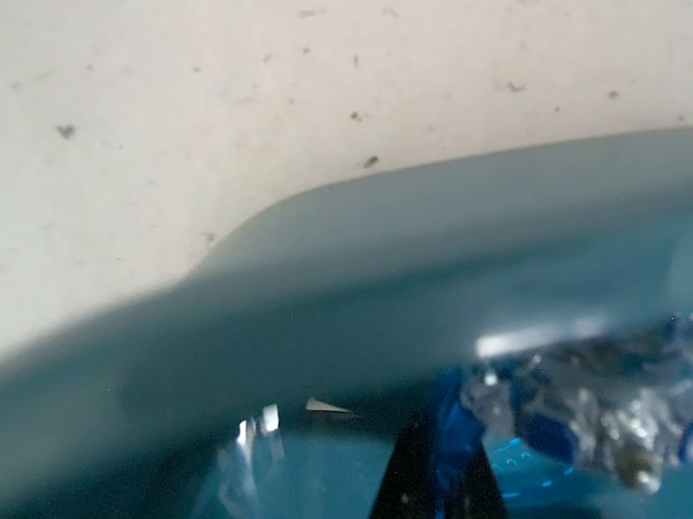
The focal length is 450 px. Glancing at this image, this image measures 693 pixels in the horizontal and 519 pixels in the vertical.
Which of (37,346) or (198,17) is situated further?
(37,346)

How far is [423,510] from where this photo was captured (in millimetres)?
78

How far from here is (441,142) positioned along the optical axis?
7.9 cm

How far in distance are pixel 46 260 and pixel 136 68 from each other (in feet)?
0.12

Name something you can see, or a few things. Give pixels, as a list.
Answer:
- blue watch (604, 404)

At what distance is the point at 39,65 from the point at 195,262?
0.04 m

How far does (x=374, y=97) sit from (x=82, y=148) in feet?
0.16

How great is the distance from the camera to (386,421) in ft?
0.31

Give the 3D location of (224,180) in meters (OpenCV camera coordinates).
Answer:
(-0.021, -0.014, 0.085)

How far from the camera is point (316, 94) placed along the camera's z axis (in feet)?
0.26

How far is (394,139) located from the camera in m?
0.08

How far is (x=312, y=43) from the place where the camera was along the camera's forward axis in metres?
0.07

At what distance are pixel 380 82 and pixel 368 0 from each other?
1.2cm

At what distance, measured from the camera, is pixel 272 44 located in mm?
75

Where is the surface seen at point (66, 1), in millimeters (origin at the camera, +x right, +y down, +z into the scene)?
(-42, -38, 75)

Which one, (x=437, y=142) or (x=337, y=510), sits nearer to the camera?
(x=437, y=142)

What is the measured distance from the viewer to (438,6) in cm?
7.0
